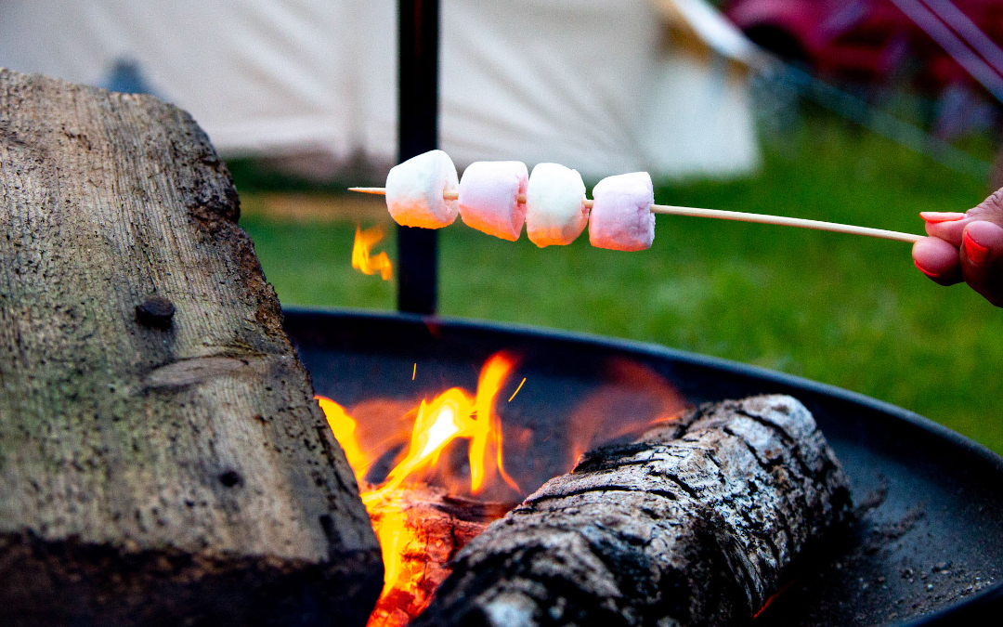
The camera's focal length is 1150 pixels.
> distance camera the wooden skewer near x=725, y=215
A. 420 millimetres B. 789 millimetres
A
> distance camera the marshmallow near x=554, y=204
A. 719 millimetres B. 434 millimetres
B
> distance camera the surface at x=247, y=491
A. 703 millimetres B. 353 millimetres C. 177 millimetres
B
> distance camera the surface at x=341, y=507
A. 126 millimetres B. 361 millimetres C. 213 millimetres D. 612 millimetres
B
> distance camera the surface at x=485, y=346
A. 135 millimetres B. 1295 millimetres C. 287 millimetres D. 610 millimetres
D
